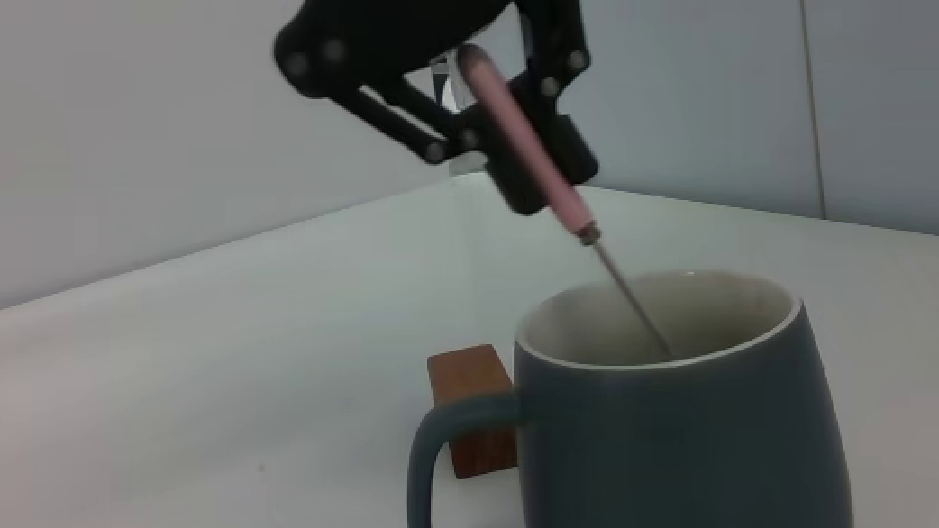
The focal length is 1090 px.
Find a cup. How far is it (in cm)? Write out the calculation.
Pixel: (687, 485)
Edges: (410, 464), (844, 464)
Size in the image = 844 - 410 = 434 px
Actual size: about 11.9 cm
Distance from the camera = focal length * actual size / size in the image = 1090 * 11.9 / 434 = 29.9 cm
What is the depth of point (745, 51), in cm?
70.7
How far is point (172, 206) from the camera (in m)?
0.88
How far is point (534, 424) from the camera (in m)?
0.30
